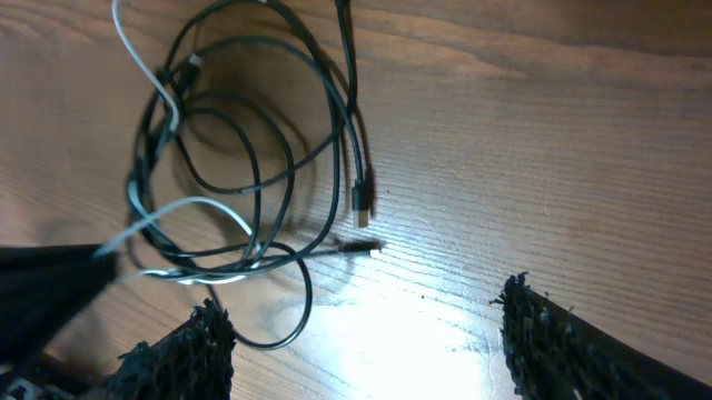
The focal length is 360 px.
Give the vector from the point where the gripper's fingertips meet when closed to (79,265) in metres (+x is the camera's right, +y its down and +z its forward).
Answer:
(-0.140, 0.000, 0.089)

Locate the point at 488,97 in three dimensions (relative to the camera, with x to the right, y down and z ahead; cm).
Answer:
(8.7, -6.4, 23.0)

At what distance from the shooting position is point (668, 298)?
21.4 centimetres

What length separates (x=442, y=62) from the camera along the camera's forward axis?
0.236 m

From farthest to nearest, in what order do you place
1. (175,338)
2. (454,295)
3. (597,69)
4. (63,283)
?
(454,295), (597,69), (63,283), (175,338)

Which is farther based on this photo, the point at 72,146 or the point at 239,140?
the point at 72,146

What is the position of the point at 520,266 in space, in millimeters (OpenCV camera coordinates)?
(111, 45, 239)

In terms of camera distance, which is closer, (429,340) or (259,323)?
(429,340)

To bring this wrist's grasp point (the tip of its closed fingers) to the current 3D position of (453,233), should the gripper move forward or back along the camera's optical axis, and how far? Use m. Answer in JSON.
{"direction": "forward", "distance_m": 0.157}

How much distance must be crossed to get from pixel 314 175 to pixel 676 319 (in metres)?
0.250

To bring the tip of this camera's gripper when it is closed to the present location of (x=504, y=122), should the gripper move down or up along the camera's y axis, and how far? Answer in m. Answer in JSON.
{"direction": "up", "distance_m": 0.083}

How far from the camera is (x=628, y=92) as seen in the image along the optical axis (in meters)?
0.204

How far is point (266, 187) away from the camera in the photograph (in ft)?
0.963

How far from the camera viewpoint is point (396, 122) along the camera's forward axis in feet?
0.828

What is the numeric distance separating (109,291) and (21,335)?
243mm

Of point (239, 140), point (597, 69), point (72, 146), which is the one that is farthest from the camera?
point (72, 146)

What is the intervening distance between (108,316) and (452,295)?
371mm

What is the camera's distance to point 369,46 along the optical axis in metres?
0.250

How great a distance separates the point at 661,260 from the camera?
212mm

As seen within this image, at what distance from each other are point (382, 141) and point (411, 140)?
21 mm

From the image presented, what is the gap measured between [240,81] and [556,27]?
22.5 cm

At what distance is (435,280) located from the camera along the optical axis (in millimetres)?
261

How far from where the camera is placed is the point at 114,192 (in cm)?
36.0

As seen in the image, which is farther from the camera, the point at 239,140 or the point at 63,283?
the point at 239,140

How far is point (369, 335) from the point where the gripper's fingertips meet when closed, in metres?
0.206

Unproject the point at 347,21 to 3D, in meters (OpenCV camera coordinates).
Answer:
(-0.003, -0.124, 0.253)

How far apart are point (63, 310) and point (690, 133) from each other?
1.137 ft
